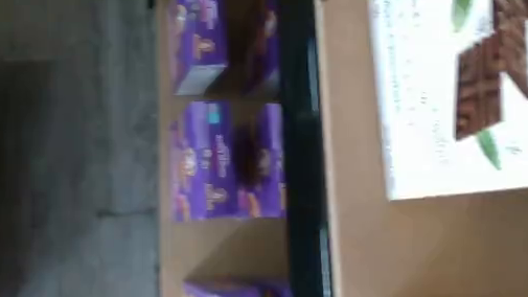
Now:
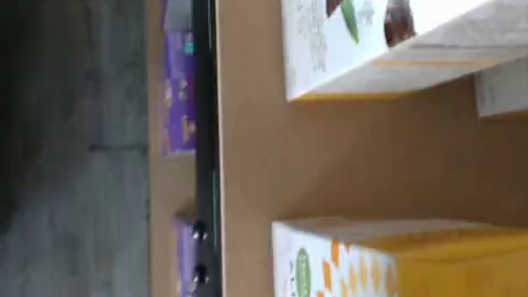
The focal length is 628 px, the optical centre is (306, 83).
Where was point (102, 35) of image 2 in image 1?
[112, 100]
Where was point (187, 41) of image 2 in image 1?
[211, 111]
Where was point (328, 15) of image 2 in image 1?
[457, 139]
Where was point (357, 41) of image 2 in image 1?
[498, 168]
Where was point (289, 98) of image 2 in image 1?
[391, 198]
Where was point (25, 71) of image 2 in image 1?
[35, 138]
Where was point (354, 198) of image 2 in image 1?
[450, 287]
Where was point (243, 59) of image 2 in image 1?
[350, 163]
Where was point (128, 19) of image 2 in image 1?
[136, 85]
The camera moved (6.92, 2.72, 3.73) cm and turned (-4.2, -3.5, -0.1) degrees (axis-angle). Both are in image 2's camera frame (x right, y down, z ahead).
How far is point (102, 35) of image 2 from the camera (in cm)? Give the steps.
Match in image 1: (112, 100)
Lens distortion: small
With the camera's turn undone = (112, 100) rotated by (4.2, 3.5, 0.1) degrees = (153, 54)
Parallax in x = 153 - 102 = 51 px
Pixels from centre = 153 - 306 = -153 px
Depth = (focal length * move right - pixels from centre * move ahead) / parallax = (628 * 6.92 - (-153) * 3.73) / 51 = (4345.76 - (-570.69)) / 51 = 4916.45 / 51 = 96.4 cm
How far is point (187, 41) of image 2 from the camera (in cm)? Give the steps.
Match in image 1: (211, 111)
Lens distortion: small
With the camera's turn undone = (211, 111) rotated by (4.2, 3.5, 0.1) degrees = (250, 65)
Parallax in x = 250 - 187 = 63 px
Pixels from centre = 250 - 306 = -56 px
Depth = (focal length * move right - pixels from centre * move ahead) / parallax = (628 * 6.92 - (-56) * 3.73) / 63 = (4345.76 - (-208.88)) / 63 = 4554.64 / 63 = 72.3 cm
